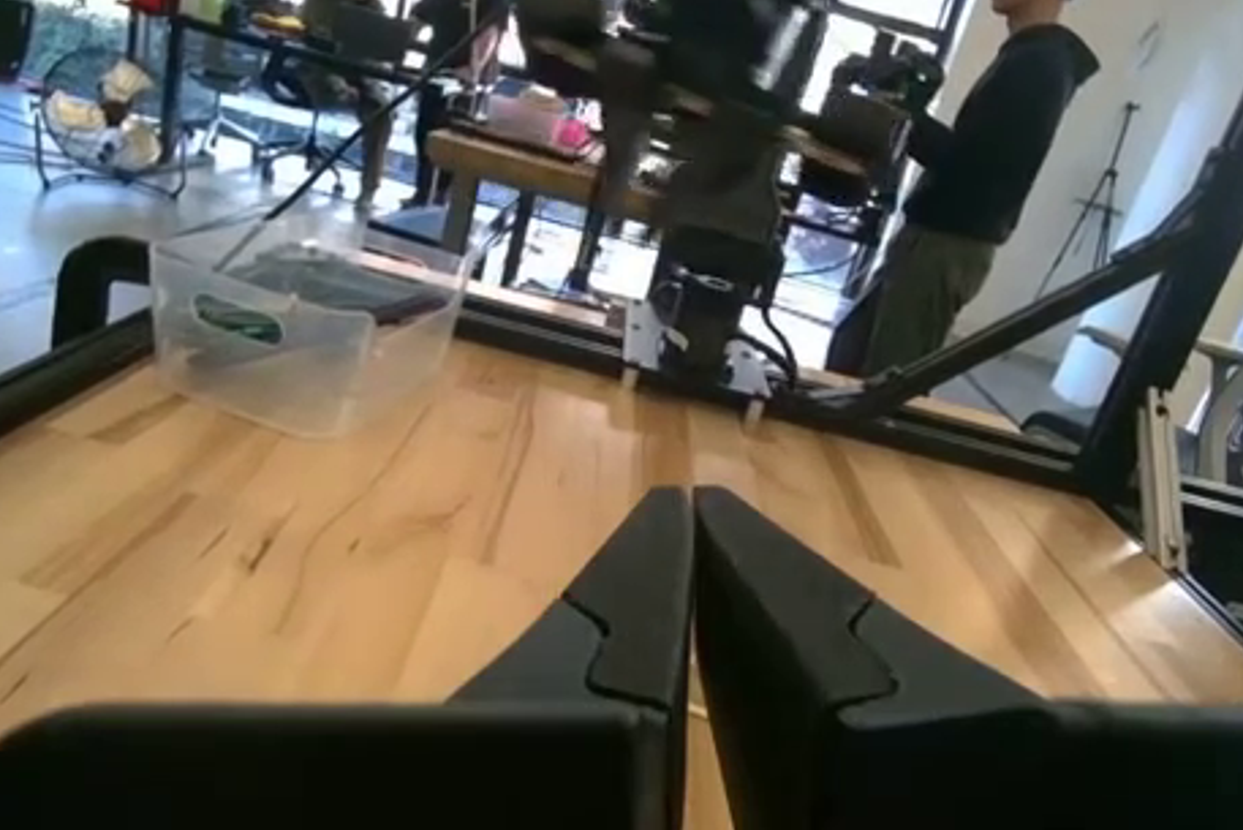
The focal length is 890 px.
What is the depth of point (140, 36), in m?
3.507
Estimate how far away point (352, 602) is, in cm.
38.3
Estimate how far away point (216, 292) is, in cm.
49.2
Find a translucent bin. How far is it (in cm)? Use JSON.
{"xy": [300, 333], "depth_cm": 49.0}
